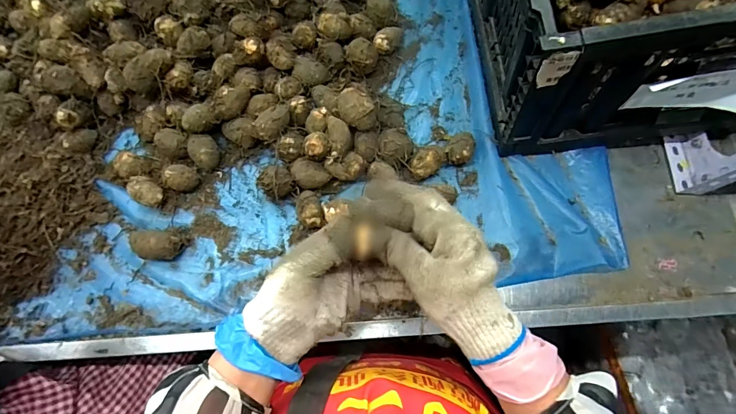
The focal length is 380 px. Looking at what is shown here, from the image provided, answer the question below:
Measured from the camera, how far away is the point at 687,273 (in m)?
0.478

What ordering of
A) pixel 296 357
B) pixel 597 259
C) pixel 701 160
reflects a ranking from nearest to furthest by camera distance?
pixel 296 357 → pixel 597 259 → pixel 701 160

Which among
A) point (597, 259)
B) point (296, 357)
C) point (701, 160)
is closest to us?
point (296, 357)

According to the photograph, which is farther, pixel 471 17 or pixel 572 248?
pixel 471 17

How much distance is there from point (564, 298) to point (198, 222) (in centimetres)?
47.6

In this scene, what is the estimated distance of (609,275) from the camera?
483mm

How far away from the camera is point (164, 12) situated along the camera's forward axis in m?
0.542

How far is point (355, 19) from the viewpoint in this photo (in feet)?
1.817

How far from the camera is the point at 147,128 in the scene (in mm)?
525

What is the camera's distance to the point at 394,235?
0.987ft

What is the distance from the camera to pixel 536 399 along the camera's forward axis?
281 millimetres

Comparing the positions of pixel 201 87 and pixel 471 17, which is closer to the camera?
pixel 201 87

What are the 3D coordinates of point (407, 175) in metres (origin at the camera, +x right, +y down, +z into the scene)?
(0.053, -0.043, 0.512)

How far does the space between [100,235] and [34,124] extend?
0.636 ft

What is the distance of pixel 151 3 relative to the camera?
21.07 inches

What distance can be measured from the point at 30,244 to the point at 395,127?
494 mm

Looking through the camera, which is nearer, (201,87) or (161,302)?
(161,302)

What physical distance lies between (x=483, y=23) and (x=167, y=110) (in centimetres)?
45.6

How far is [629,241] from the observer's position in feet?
1.616

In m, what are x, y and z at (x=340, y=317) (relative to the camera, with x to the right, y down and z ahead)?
(-0.024, 0.098, 0.341)

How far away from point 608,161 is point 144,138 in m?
0.635

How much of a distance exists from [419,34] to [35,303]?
2.099 ft

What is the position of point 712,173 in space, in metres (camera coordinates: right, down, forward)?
(0.437, -0.042, 0.486)
